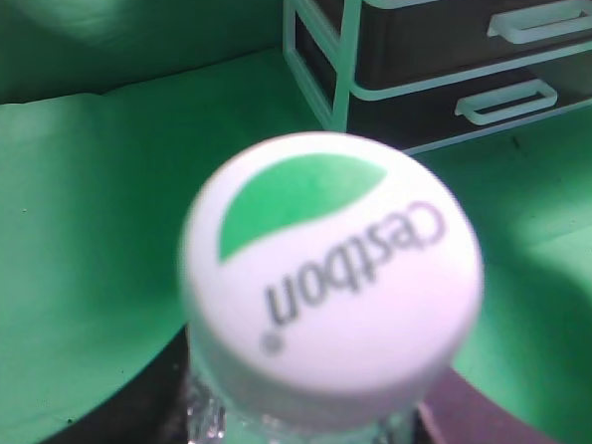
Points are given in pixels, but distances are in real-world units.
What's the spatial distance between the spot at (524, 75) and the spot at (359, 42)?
about 204 millimeters
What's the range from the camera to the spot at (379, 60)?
about 435 millimeters
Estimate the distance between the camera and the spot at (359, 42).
about 427 millimeters
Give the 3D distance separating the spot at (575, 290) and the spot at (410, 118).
about 222 millimeters
